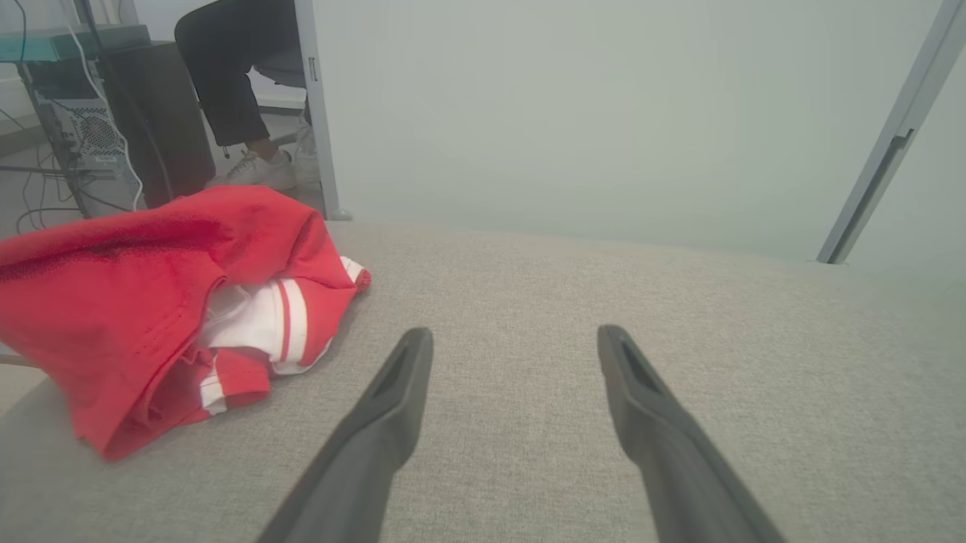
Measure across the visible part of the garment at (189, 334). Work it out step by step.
True size ~ 12.5 cm
Endpoints: (136, 211), (222, 410)
Apparent size = sqrt((222 - 136)**2 + (410 - 211)**2) = 217 px
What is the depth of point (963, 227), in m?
0.78
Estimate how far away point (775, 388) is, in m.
0.29
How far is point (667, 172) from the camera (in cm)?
74.7
